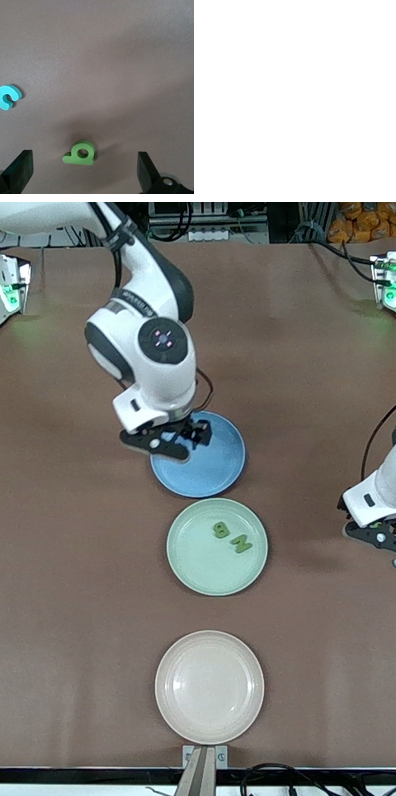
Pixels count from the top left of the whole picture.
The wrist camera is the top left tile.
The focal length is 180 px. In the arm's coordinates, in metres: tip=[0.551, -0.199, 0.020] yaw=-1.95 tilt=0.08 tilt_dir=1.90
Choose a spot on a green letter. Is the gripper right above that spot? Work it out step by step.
Green letter: pixel (80, 154)
Spot straight below the gripper: (87, 150)
Offset right in the picture: about -0.008 m
Offset up in the picture: about -0.007 m
Picture right, in the arm's axes = (cos(yaw), sin(yaw)) = (cos(-1.95), sin(-1.95)) = (-0.370, -0.929)
Picture up, in the arm's axes = (-sin(yaw), cos(yaw)) = (0.929, -0.370)
Move = offset right * picture right + offset up * picture up = -0.008 * (-0.370, -0.929) + (-0.007) * (0.929, -0.370) = (-0.004, 0.010) m
New position = tip + move = (0.551, -0.199) + (-0.004, 0.010) = (0.547, -0.189) m
Distance to move = sqrt((-0.004)^2 + 0.010^2) = 0.011 m
Lined up (within 0.02 m)? 0.011 < 0.02, so yes
